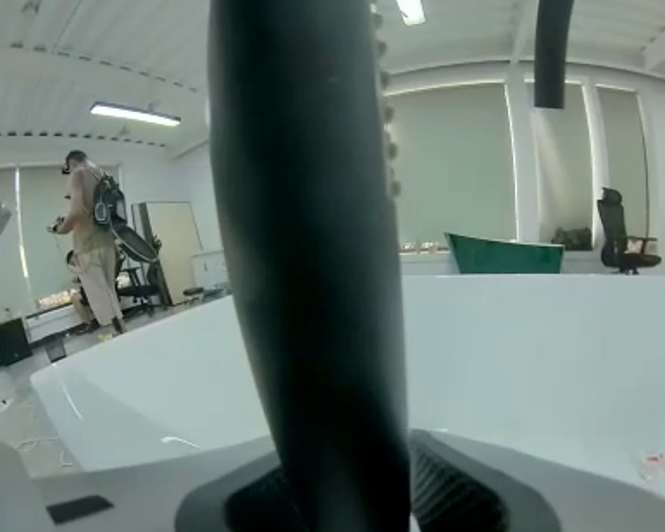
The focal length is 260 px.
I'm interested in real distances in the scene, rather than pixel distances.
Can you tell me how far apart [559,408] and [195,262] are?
503.2cm

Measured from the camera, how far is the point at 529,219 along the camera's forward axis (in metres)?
2.810

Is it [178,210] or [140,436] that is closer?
[140,436]

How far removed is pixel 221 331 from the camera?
2.221ft

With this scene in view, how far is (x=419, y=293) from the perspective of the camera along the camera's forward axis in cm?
74.8

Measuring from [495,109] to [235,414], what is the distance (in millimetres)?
4123

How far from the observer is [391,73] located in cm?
295.8

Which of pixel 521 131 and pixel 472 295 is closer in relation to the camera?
pixel 472 295

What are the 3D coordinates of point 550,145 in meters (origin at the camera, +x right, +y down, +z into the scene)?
(2.740, -1.675, 2.588)

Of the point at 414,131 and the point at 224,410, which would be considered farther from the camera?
the point at 414,131

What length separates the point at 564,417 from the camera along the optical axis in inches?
20.16

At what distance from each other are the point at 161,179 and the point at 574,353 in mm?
6152

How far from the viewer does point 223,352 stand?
0.656 metres

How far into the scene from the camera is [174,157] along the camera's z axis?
195.27 inches

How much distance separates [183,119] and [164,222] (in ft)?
5.965

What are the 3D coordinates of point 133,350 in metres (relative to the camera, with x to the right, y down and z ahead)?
(-0.433, 0.167, 0.479)

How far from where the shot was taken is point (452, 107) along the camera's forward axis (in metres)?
3.063

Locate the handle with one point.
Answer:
[310, 209]
